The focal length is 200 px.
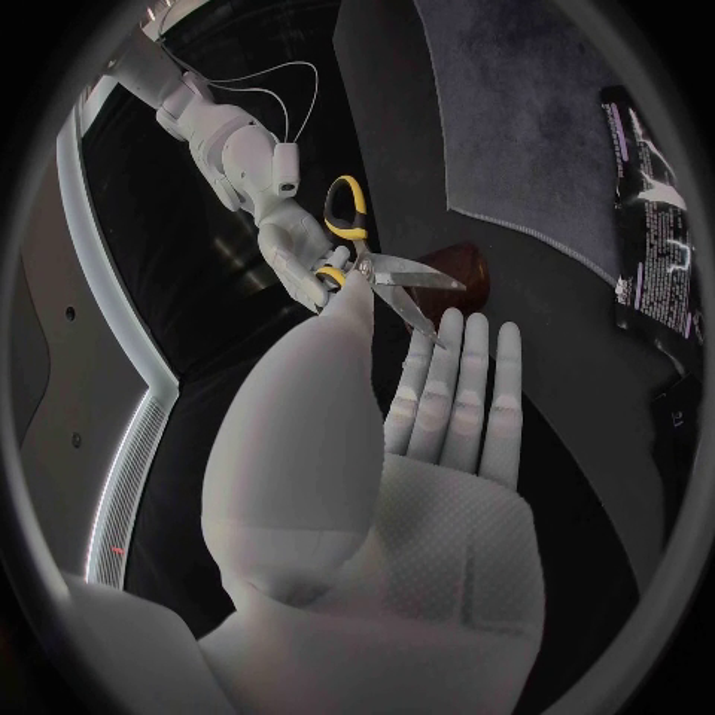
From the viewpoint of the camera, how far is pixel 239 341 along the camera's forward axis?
4.554 ft

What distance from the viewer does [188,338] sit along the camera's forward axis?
1202mm

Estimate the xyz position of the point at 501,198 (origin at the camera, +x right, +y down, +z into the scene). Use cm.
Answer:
(14.9, -13.5, 15.5)

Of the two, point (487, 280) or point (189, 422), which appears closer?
point (487, 280)

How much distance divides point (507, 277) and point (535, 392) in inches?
4.56

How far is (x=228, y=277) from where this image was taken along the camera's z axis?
3.776 feet

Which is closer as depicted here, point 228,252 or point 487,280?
point 487,280

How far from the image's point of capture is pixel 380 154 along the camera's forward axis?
0.394 m

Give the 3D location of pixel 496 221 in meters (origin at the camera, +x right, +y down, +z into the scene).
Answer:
(0.153, -0.123, 0.174)

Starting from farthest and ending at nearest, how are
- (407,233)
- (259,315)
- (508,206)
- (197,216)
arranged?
(259,315)
(197,216)
(407,233)
(508,206)

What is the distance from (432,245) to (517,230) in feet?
0.665

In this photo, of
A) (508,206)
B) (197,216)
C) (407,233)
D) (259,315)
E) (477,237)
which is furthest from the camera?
(259,315)

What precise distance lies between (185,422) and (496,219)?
5.196 ft

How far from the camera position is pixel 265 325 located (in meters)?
1.394

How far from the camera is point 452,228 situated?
10.44 inches

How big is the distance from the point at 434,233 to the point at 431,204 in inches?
1.65

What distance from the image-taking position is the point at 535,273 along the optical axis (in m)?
0.149

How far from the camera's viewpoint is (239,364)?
1.212 metres

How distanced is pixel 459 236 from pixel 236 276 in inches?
54.01

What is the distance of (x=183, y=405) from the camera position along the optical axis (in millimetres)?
1114

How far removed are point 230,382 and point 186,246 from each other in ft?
2.528

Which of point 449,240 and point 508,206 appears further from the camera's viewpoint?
point 449,240

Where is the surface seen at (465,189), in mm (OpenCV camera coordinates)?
(135, -172, 201)
